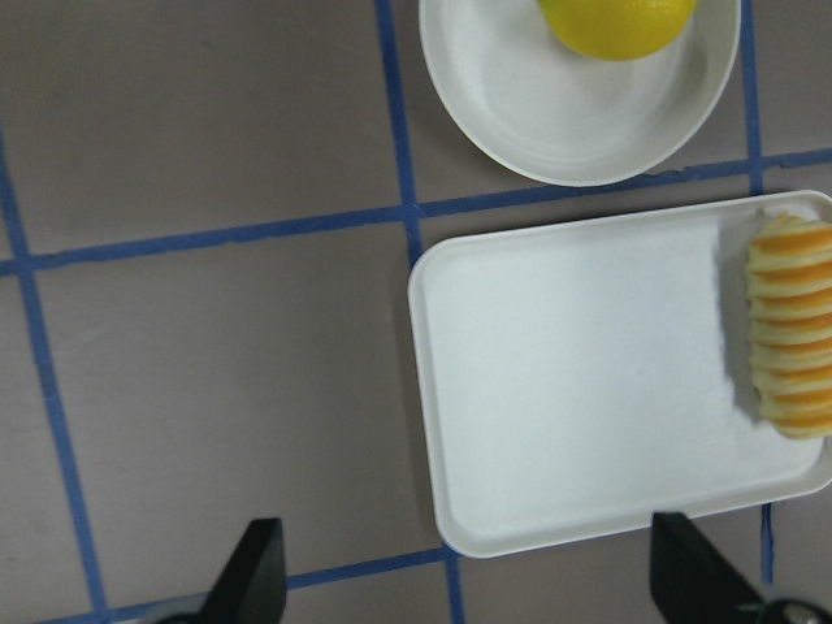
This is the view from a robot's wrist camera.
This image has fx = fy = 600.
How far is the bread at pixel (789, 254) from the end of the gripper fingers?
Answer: around 33.1 cm
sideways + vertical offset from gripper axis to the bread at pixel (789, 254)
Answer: right: 22.4 cm; up: 6.9 cm
